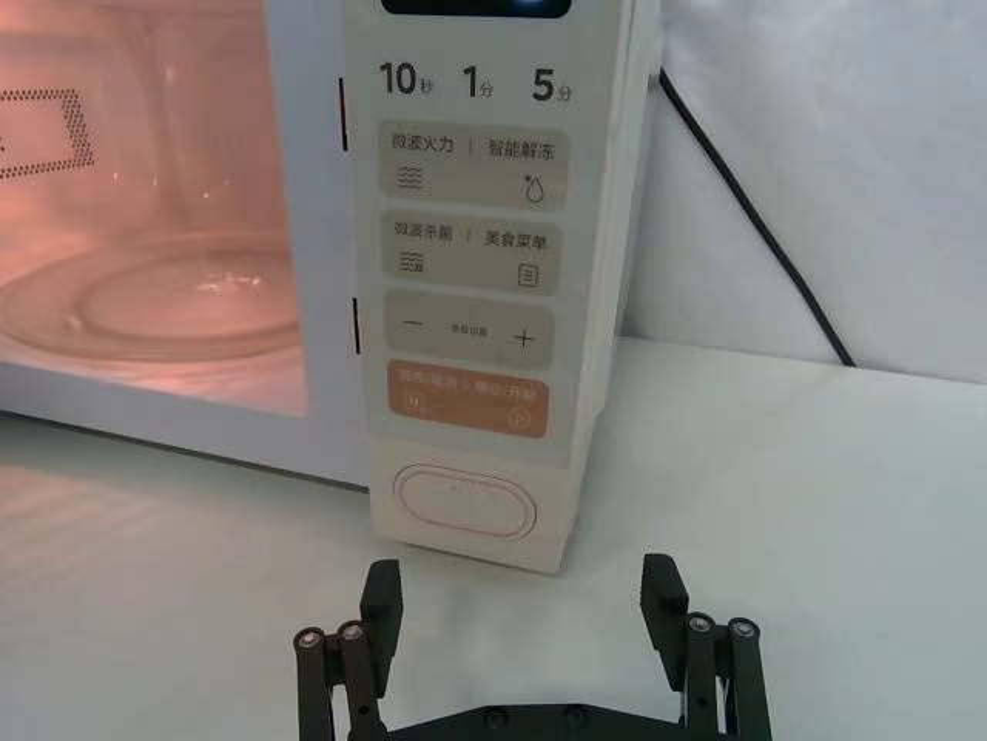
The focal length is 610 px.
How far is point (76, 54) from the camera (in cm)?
45.3
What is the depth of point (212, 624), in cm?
23.2
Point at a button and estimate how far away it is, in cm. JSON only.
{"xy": [443, 497], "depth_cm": 23.7}
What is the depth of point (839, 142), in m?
0.39
